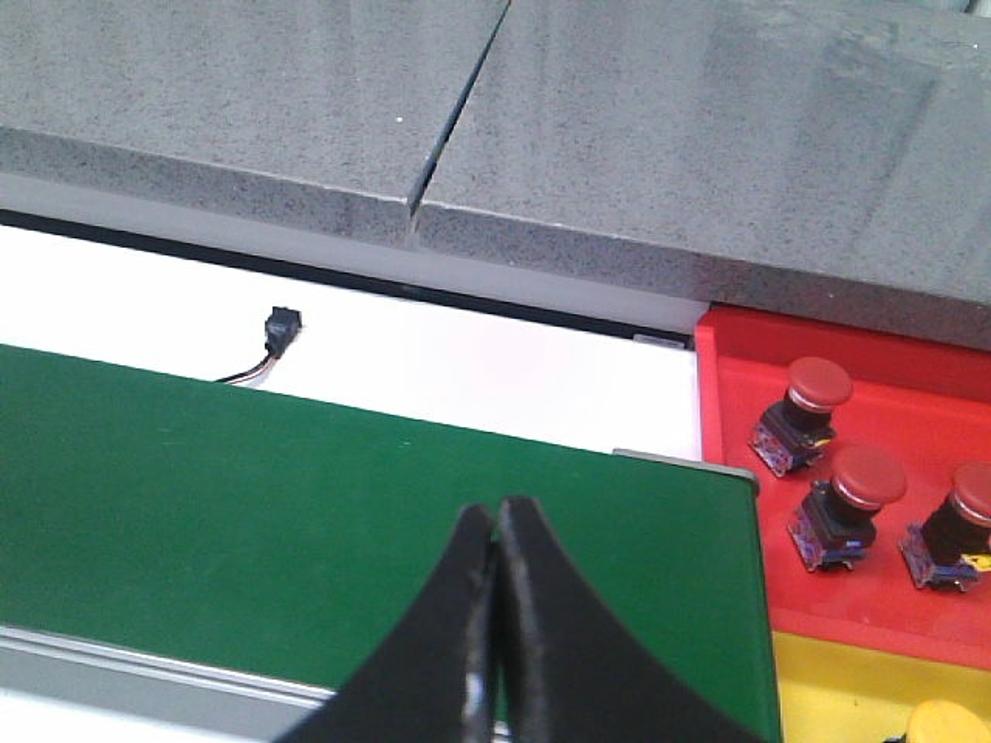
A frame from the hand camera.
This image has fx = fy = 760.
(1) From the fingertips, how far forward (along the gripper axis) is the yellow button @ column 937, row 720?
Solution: 0.146 meters.
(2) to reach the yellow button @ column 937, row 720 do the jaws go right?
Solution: Yes.
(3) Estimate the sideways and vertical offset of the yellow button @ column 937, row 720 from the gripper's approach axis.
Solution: 0.180 meters right, 0.181 meters down.
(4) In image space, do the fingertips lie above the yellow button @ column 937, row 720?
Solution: Yes.
